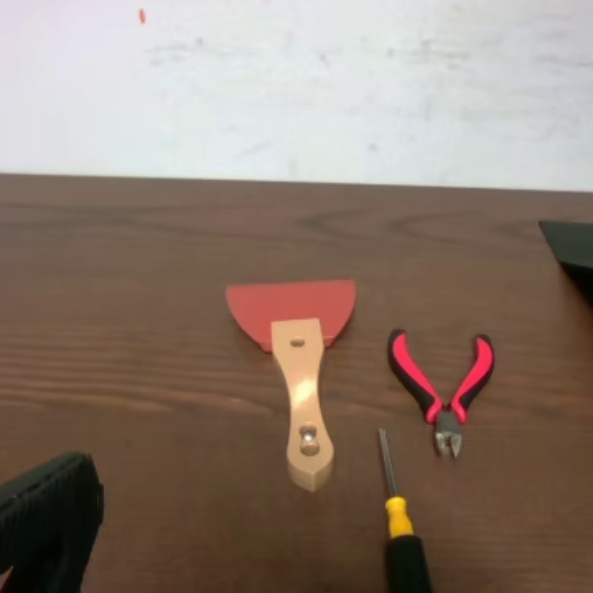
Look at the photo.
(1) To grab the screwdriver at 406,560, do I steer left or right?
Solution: right
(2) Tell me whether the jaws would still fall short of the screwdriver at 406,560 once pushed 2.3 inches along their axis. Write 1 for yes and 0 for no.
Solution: 1
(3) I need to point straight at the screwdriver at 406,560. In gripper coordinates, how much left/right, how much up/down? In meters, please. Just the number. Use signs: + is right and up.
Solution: (0.019, -0.139)
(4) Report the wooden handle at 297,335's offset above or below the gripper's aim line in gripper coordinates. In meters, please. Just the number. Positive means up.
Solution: -0.111
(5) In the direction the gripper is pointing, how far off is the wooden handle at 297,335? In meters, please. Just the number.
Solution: 0.245
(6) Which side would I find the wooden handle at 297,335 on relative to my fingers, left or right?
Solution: left
